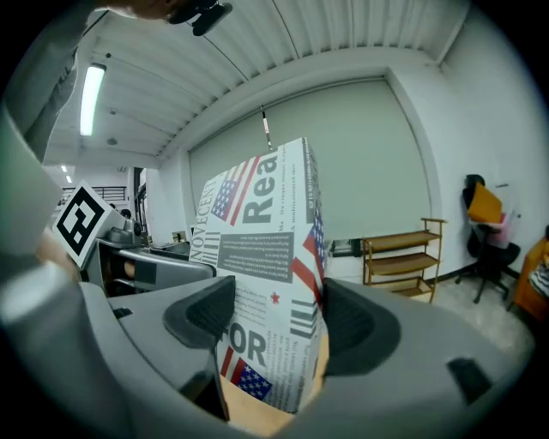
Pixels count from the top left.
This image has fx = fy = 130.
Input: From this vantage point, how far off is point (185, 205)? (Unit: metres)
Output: ~2.12 meters
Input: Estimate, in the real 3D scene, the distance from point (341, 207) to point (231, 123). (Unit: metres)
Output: ~2.00 meters
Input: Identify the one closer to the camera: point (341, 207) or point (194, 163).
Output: Point (341, 207)
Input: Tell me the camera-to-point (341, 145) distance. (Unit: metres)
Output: ~1.23 meters
